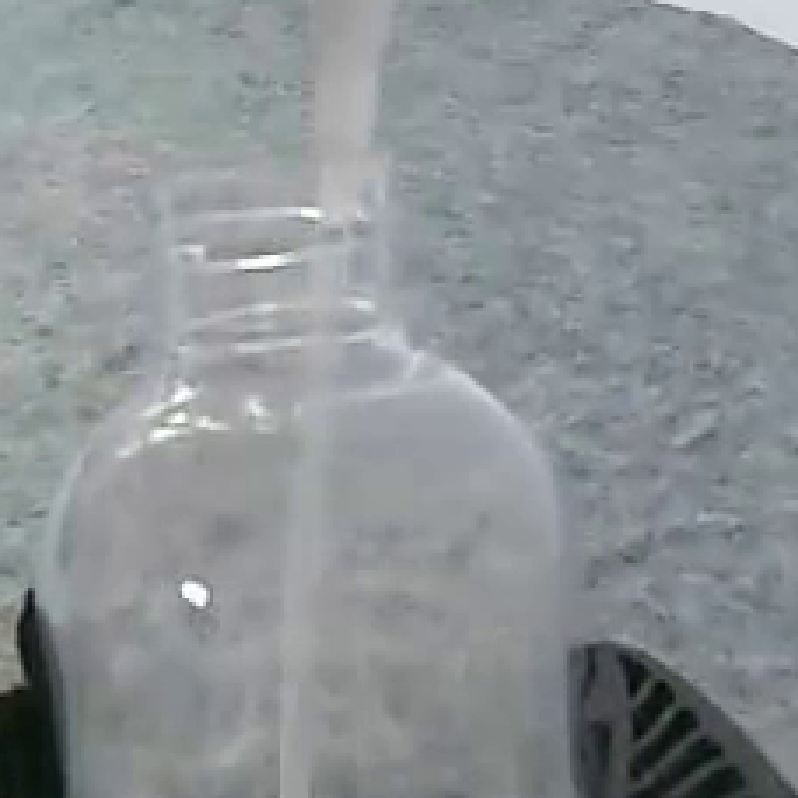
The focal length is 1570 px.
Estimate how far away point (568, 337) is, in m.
0.363
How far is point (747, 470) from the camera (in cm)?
32.9
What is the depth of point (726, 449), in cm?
33.3
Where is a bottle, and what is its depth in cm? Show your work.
Position in the image: (337, 558)
Endpoints: (64, 702), (567, 666)
Size in pixels = √((567 - 64)² + (702 - 666)²) = 504 px
Real size ≈ 4.0 cm
Distance from the camera = focal length · real size / size in pixels = 1570 · 4.0 / 504 = 12.5 cm
